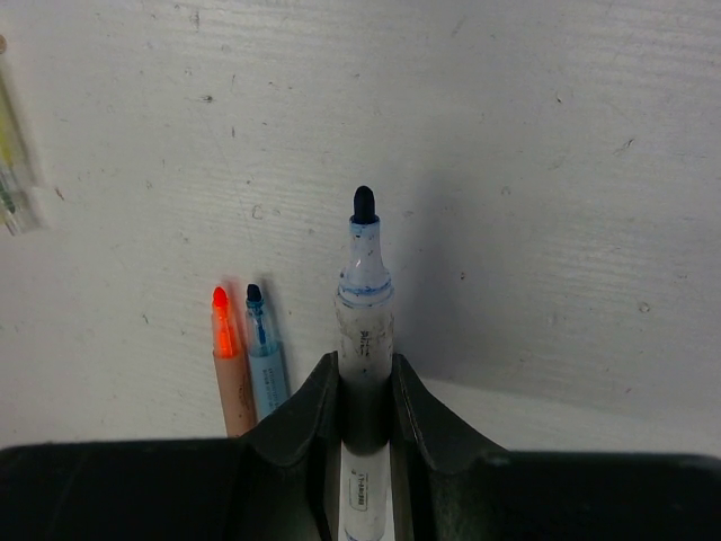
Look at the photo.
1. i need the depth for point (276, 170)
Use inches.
Close to 5.1 in.
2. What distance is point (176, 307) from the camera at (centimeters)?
Estimated at 16.4 cm.
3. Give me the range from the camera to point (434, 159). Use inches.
Close to 4.6 in.
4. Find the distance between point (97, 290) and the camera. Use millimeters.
Close to 170 mm.
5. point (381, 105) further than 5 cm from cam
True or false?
true
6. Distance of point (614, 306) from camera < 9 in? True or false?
true
